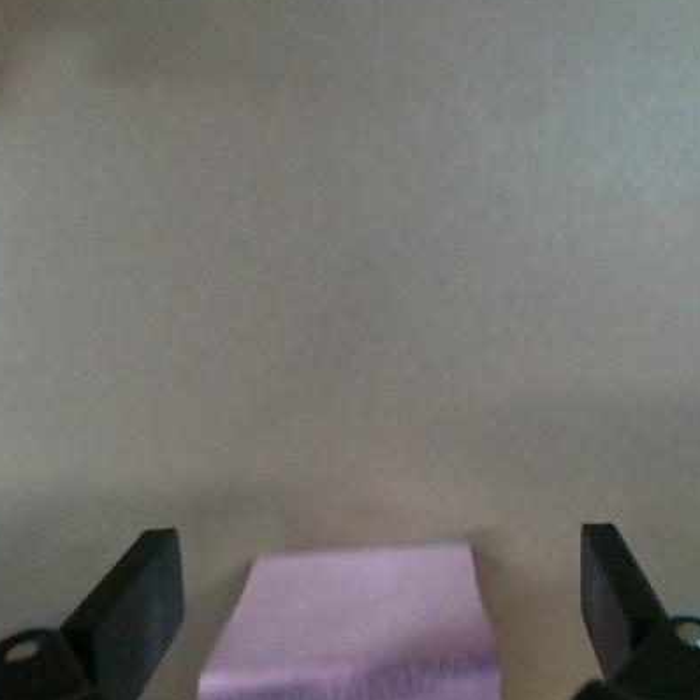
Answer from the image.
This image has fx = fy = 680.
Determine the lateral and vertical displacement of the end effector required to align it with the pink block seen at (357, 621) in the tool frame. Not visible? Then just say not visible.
left: 6 millimeters / down: 18 millimeters

